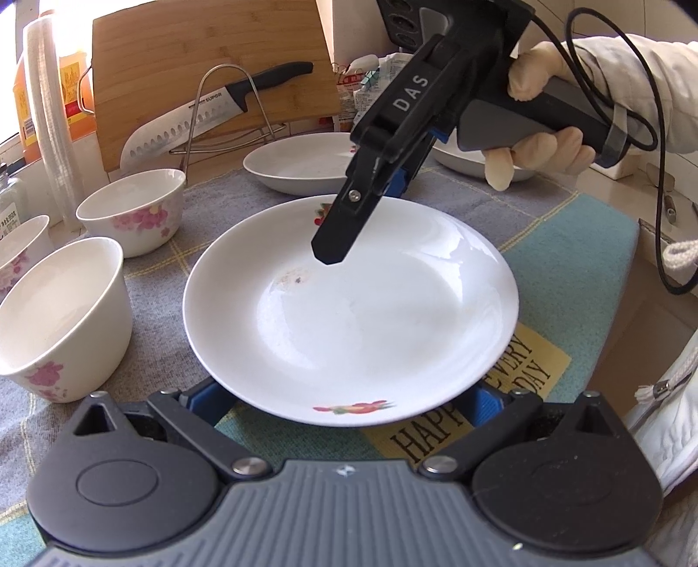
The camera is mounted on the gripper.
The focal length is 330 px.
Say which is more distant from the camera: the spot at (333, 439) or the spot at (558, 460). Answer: the spot at (333, 439)
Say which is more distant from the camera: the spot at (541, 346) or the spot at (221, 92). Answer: the spot at (221, 92)
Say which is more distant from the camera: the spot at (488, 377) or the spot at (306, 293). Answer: the spot at (306, 293)
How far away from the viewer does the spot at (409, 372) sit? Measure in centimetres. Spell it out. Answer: fifteen centimetres
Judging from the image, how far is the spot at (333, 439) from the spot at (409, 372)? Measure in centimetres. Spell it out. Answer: five centimetres
